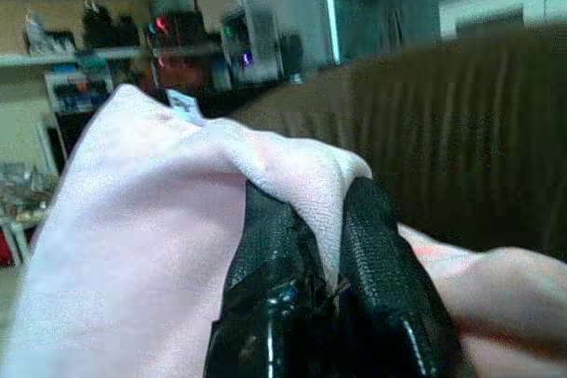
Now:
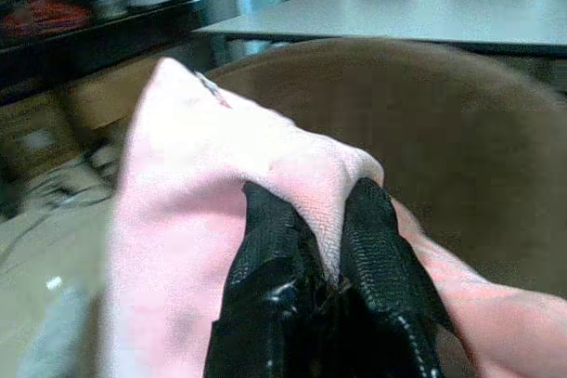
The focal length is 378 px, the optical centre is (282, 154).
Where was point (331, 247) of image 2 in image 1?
moved
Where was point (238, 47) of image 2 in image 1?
hidden
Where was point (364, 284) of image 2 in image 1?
on the gripper
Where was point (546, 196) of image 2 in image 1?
out of view
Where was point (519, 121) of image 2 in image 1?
out of view
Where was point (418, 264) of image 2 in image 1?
on the gripper
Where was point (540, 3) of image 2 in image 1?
out of view
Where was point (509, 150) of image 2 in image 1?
out of view
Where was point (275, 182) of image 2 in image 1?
moved
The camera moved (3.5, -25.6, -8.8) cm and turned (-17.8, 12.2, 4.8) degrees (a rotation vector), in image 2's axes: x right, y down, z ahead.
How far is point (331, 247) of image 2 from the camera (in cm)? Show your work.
In image 1: it moved, so can't triangulate
Depth by eye ≈ 6.8 cm
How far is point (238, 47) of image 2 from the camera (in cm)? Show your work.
In image 1: hidden, so can't triangulate
Depth by eye ≈ 110.3 cm
